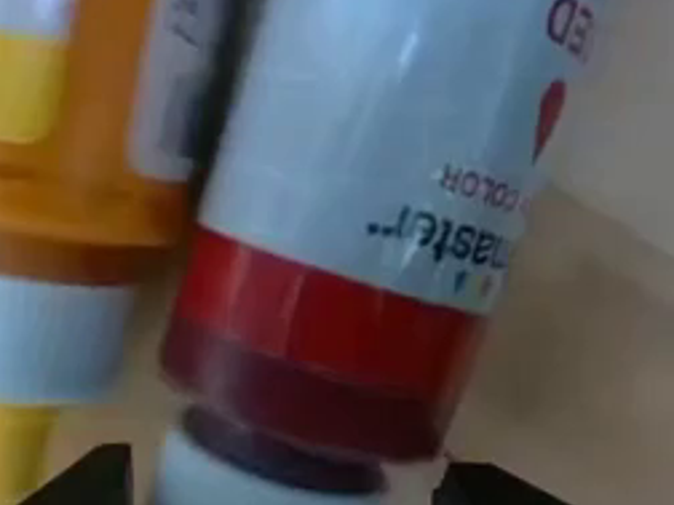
(1) Could you estimate how far the red squeeze bottle at [426, 166] is from the camera in mm?
Solution: 87
(2) Could you estimate how far the surface at [611, 118] is from the camera in mm?
Solution: 119
(3) Could you estimate how far the surface at [284, 89] is from the camera in mm?
Solution: 88
(4) Could you estimate how far the surface at [389, 212] is from the camera in mm?
Solution: 87
(5) Could you estimate how far the surface at [351, 450] is from the camera in mm?
Solution: 90
(6) Could you estimate how far the surface at [624, 244] is from the camera in mm?
Solution: 121
